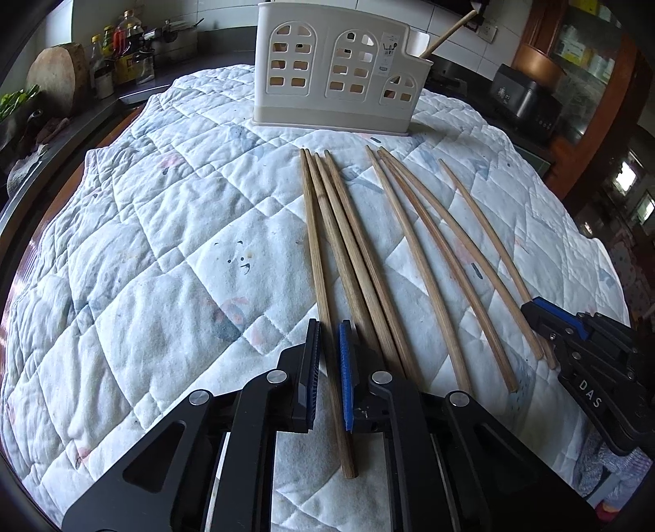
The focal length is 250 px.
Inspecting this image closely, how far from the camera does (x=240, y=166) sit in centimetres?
19.4

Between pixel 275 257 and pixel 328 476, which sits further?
pixel 275 257

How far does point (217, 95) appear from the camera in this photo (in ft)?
0.99

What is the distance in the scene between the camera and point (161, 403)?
0.292 ft

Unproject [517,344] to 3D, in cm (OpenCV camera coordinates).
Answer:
(13.2, 5.7, 13.6)

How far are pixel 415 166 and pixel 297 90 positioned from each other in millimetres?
146

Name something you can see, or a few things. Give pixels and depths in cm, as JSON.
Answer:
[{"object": "chopstick", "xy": [320, 289], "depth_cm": 13.7}, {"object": "utensil holder", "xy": [332, 78], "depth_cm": 20.5}]

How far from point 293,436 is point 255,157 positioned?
20.9 cm

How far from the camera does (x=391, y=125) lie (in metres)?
0.27

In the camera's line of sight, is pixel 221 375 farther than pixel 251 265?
No

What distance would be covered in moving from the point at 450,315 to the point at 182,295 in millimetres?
159

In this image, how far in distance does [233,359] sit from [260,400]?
0.05m

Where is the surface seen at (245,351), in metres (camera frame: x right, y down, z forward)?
(-0.042, 0.043, 0.114)

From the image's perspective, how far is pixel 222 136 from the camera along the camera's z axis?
0.726 ft

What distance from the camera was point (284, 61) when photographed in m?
0.18

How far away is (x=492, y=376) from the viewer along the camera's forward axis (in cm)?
11.9

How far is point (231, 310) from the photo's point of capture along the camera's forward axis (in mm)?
125

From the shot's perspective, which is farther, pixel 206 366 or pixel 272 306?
pixel 272 306
